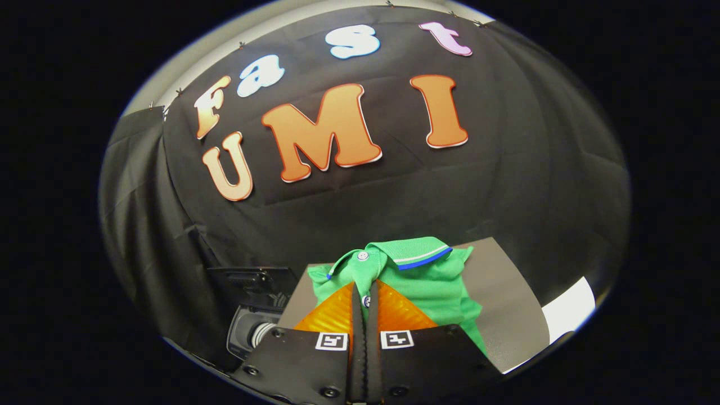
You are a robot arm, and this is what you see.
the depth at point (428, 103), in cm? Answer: 48.1
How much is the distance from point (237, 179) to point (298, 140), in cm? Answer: 36.4
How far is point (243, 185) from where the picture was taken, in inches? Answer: 25.9
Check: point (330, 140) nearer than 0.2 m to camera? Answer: no
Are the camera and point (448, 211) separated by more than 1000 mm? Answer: no
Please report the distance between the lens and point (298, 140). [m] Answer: 0.561
